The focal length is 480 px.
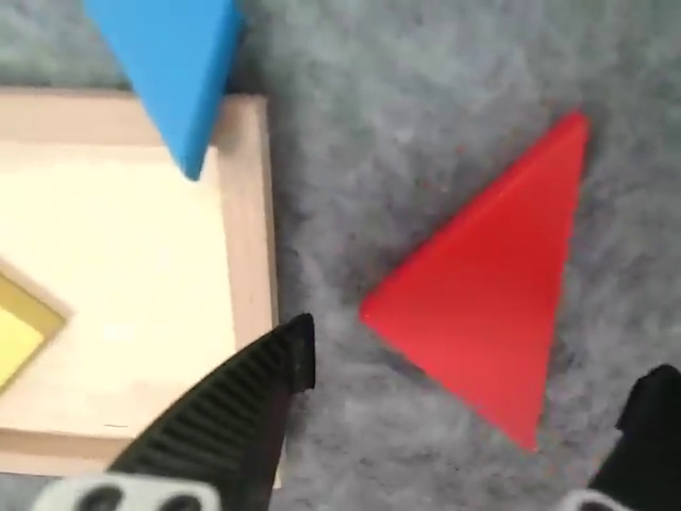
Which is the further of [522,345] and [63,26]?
[522,345]

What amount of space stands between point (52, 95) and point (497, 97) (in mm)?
95

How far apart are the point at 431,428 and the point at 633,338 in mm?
65

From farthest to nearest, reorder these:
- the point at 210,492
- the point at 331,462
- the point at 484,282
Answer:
the point at 331,462 > the point at 484,282 > the point at 210,492

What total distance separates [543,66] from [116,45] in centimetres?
8.6

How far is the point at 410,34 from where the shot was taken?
0.327ft

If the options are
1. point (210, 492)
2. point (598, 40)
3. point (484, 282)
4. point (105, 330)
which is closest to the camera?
point (210, 492)

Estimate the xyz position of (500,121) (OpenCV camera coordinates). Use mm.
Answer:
(37, -29, 108)

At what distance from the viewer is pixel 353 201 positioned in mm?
119

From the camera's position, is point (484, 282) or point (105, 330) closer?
point (484, 282)

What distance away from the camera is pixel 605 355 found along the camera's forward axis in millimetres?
137

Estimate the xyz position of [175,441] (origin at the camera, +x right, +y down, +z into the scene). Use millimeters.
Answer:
(-27, 33, 83)

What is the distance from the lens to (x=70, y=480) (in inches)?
2.76

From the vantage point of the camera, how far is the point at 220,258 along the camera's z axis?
0.418 ft

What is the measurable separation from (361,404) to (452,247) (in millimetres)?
65

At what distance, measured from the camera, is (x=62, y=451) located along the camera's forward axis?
0.158m

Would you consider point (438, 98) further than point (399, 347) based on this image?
No

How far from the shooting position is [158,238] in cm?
12.6

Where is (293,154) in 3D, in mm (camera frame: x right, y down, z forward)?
(-10, -22, 114)

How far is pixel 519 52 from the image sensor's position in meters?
0.101

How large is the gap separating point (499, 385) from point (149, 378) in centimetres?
10.3

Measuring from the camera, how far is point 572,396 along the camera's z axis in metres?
0.146
